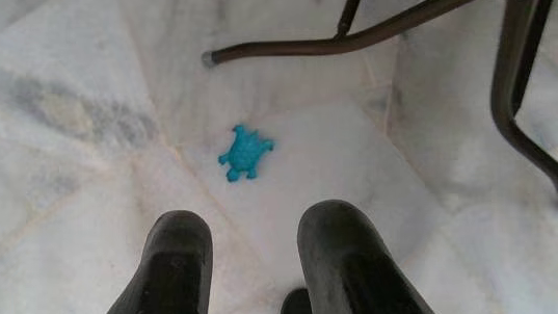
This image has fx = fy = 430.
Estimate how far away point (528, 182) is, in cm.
68.6
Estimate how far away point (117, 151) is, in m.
0.702
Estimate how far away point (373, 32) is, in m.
0.520
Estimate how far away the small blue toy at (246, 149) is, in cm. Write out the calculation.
Actual size ~ 9.0 cm
Endpoints: (228, 180), (257, 131)
Size in the image = sqrt((257 - 228)**2 + (180 - 131)**2) = 57 px
Distance = focal length * actual size / size in the image = 430 * 9.0 / 57 = 67.9 cm
